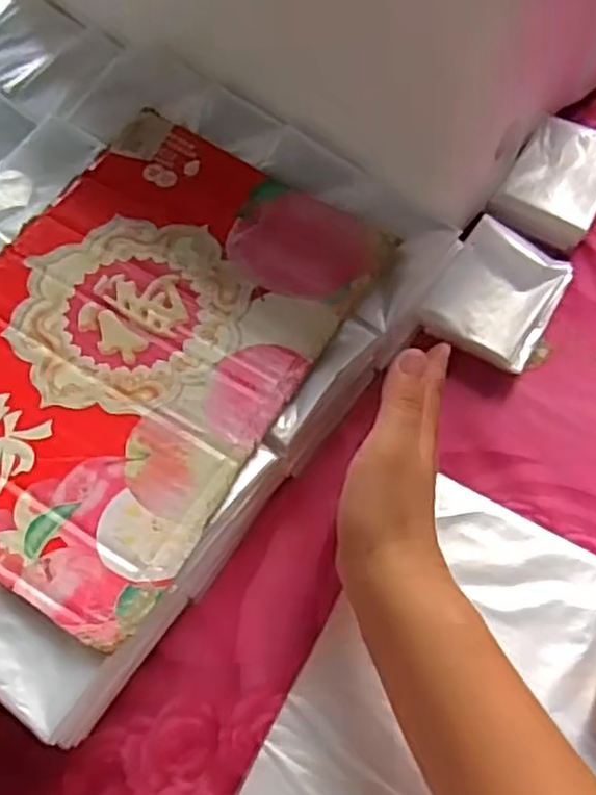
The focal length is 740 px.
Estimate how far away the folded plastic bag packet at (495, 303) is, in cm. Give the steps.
Edges: (526, 240), (463, 350)
Real span ≈ 8.0 cm
Span in the image = √((526 - 463)² + (350 - 240)²) = 127 px
Depth = focal length · real span / span in the image = 740 · 8.0 / 127 = 46.6 cm
